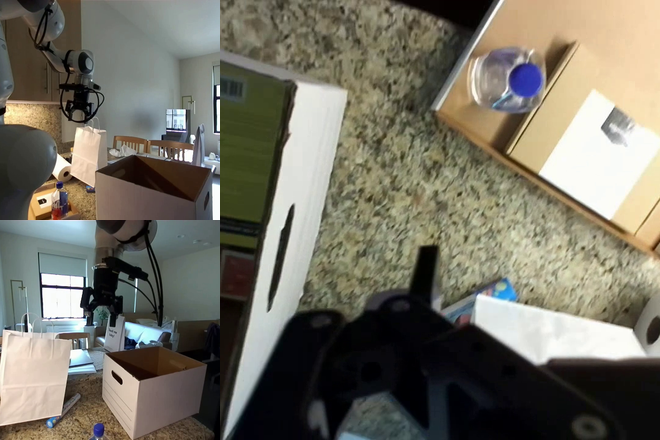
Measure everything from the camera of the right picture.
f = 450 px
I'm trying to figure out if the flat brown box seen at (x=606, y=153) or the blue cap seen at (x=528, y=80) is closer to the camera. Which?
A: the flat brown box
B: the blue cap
B
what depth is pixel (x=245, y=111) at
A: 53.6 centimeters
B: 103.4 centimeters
A
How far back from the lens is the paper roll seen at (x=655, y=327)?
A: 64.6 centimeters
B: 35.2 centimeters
A
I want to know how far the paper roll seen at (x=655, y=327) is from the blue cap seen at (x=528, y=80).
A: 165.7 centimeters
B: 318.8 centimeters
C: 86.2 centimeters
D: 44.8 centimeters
D
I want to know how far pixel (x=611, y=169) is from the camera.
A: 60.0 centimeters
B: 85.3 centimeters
A
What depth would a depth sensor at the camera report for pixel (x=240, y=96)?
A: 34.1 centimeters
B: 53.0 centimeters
B
